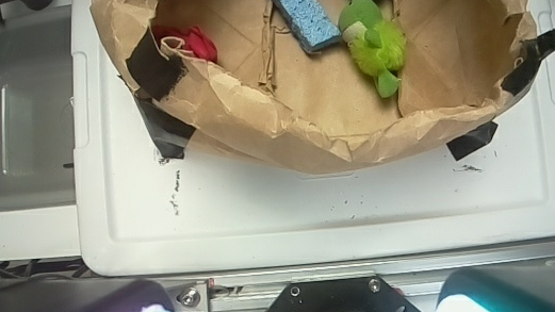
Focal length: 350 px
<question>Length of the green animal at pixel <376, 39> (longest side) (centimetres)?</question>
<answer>6.1 centimetres</answer>
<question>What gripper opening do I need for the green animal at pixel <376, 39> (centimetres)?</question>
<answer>3.9 centimetres</answer>
